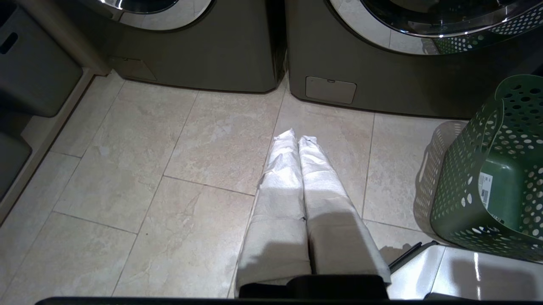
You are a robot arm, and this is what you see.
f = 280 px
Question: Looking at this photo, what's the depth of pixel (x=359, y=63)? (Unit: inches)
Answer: 31.0 inches

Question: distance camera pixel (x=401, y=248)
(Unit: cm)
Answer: 80.0 centimeters

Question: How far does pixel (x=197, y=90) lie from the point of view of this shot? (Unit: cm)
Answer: 112.7 centimeters

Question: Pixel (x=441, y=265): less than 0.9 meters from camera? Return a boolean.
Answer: true

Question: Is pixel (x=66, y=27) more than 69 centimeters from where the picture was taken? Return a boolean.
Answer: true

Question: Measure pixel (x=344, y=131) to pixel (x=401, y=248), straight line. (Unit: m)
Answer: 0.422 meters

